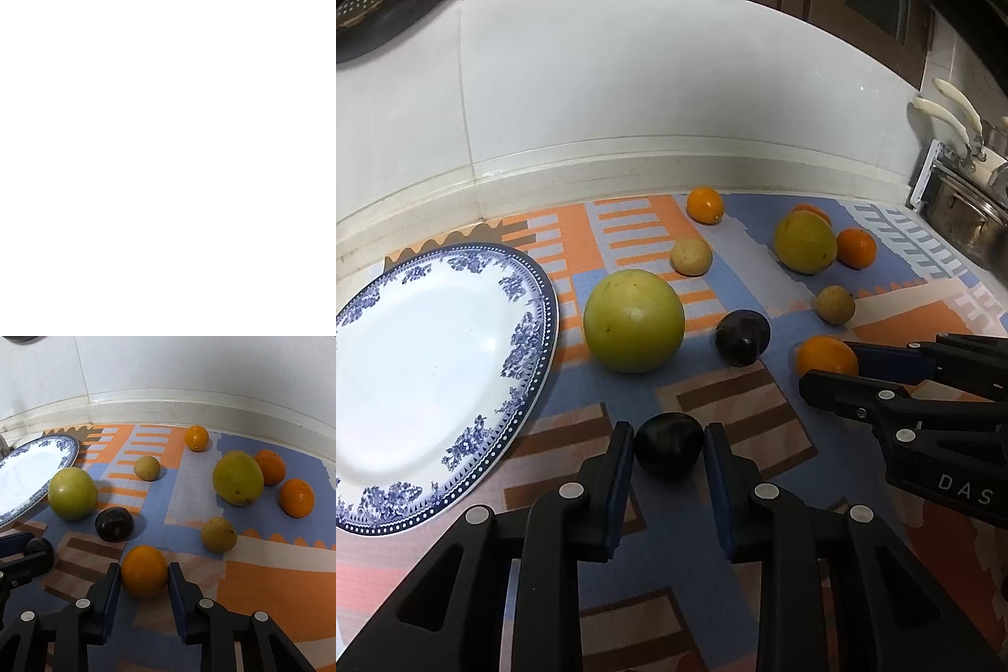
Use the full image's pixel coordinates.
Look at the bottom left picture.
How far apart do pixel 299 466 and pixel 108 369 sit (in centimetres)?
34.4

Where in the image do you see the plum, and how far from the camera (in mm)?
(39,546), 121 mm

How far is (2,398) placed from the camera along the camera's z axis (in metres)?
0.291

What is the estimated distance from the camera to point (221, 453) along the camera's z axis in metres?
0.239

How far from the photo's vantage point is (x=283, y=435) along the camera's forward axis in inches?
10.58

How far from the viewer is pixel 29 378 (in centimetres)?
25.9

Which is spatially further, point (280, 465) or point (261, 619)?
point (280, 465)

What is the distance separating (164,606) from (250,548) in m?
0.084

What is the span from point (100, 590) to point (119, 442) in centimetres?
23.2

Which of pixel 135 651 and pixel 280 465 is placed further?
pixel 280 465

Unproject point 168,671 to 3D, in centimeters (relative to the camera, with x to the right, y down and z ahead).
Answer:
(0.5, 10.2, 8.2)

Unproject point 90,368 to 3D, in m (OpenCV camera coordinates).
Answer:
(-0.127, -0.250, 0.254)

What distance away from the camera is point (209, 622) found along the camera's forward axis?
6.6 centimetres

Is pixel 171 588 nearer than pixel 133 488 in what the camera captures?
Yes

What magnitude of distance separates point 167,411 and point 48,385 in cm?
26.0

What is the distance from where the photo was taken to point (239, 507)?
174 millimetres

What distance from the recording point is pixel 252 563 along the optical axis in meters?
0.135

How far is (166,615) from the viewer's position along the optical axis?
10.9 cm
